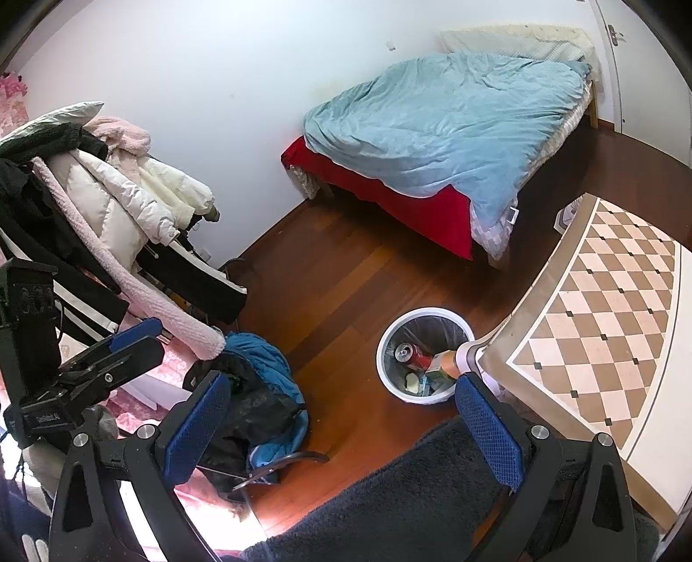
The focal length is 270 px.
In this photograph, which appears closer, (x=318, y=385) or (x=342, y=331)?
(x=318, y=385)

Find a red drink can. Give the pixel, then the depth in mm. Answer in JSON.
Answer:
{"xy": [411, 352], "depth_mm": 685}

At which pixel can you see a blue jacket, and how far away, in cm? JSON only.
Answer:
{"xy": [265, 370], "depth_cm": 91.6}

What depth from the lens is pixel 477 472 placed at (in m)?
0.25

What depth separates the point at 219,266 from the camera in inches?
72.84

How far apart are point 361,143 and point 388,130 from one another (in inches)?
5.50

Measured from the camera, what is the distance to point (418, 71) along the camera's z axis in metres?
1.54

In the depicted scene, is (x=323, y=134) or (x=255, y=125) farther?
(x=255, y=125)

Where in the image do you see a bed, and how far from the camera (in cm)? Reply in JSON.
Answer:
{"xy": [445, 128], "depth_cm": 74.4}

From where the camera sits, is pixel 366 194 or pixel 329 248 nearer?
pixel 366 194

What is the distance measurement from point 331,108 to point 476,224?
4.505ft

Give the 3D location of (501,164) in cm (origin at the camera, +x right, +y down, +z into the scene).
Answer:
(40.9, -31.4, 58.4)

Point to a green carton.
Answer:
(440, 365)

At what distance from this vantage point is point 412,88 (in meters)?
1.44

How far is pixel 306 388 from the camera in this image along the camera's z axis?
1.01m

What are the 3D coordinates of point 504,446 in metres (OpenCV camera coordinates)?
(0.051, 0.052, 0.064)

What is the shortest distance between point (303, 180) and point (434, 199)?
118.3 centimetres

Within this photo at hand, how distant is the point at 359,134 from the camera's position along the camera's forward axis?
3.402 ft

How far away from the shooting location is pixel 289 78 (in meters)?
1.49

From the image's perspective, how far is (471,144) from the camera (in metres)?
0.64

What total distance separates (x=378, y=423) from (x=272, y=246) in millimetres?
1415

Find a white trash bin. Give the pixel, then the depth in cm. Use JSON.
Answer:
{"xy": [426, 310], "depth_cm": 69.2}

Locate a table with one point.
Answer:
(608,313)
